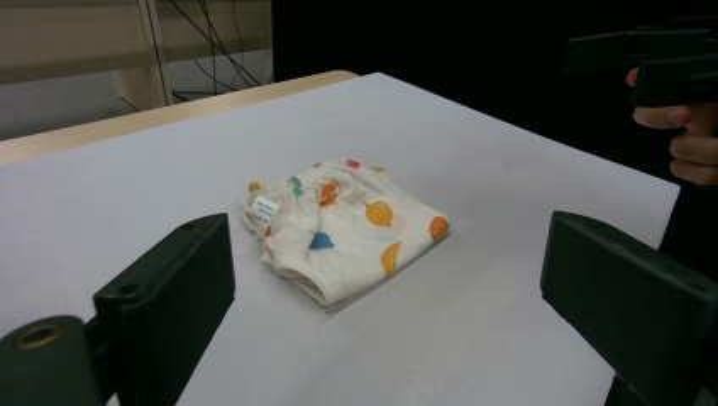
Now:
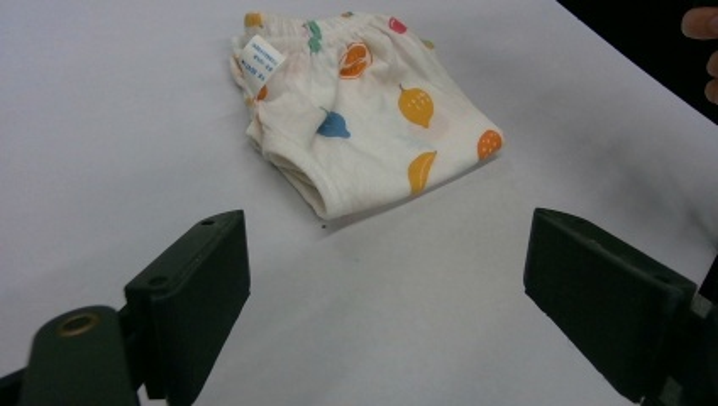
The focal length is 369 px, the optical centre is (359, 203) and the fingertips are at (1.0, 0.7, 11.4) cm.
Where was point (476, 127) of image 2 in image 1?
[426, 217]
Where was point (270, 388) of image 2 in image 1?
out of view
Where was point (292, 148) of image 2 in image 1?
[293, 261]
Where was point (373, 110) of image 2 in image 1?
[348, 224]
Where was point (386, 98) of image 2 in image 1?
[356, 214]
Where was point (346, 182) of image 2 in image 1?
[335, 276]
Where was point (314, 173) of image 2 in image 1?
[311, 274]
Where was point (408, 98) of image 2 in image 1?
[372, 210]
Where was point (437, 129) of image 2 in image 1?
[398, 225]
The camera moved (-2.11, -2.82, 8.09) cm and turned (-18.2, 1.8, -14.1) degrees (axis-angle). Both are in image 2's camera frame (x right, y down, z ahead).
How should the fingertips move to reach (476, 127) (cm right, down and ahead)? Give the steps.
Same point in image 1: (426, 217)
Lens distortion: small
Without the rotation = (426, 217) rotated by (18.2, -1.8, 14.1) degrees = (425, 114)
Parallax in x = 425 − 476 = -51 px
Pixels from centre = 425 − 359 = 66 px
Depth = (focal length × move right − pixels from centre × move ahead) ÷ parallax = (369 × (-2.11) − 66 × 8.09) ÷ (-51) = (-778.59 − 533.94) ÷ (-51) = -1312.53 ÷ (-51) = 25.7 cm
Right of the camera = (x − centre x) × depth ÷ focal length = (476 − 359) × 25.7 ÷ 369 = 8.1 cm
Down from the camera = (y − centre y) × depth ÷ focal length = (127 − 203) × 25.7 ÷ 369 = -5.3 cm
Offset = (right, down, depth) − fingertips = (8.1, -5.3, 25.7) − (1.0, 0.7, 11.4) = (7.1, -6.0, 14.3) cm
Between the fingers? no
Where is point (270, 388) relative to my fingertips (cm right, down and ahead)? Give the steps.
Same point in image 1: out of view, so can't triangulate
Depth ≈ 14.7 cm
Right of the camera = (x − centre x) × depth ÷ focal length = (270 − 359) × 14.7 ÷ 369 = -3.5 cm
Down from the camera = (y − centre y) × depth ÷ focal length = (388 − 203) × 14.7 ÷ 369 = 7.4 cm
Offset = (right, down, depth) − fingertips = (-3.5, 7.4, 14.7) − (1.0, 0.7, 11.4) = (-4.5, 6.7, 3.3) cm
Between the fingers? no
